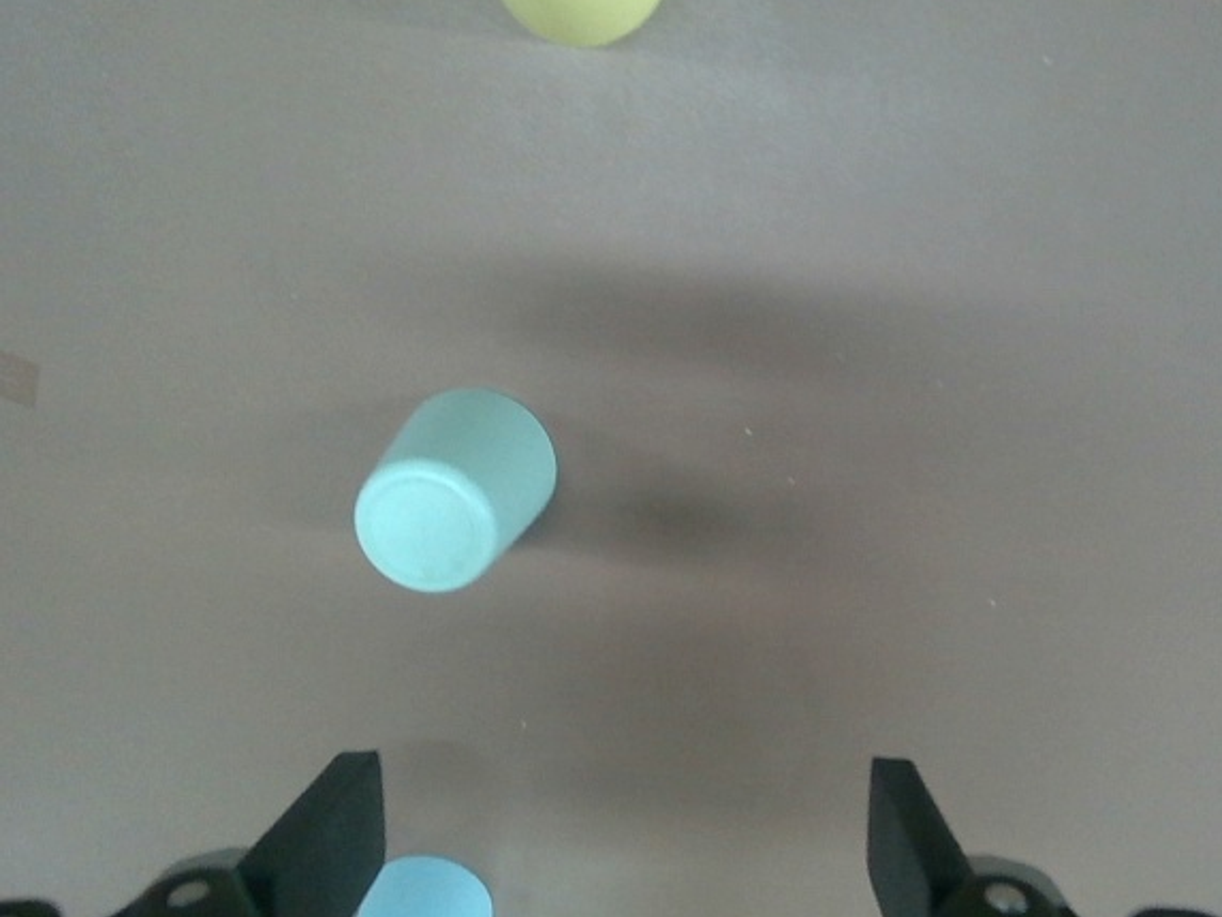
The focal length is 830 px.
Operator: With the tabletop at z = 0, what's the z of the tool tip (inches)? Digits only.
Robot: 9.5
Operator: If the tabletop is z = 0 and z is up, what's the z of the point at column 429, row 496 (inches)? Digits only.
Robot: 3.3
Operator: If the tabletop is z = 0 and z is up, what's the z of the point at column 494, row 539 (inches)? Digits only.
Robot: 3.1
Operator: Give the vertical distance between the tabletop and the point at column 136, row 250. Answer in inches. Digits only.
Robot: 0.0
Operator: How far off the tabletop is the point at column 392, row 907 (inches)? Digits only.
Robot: 1.2
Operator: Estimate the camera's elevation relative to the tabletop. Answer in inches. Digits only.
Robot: 14.8
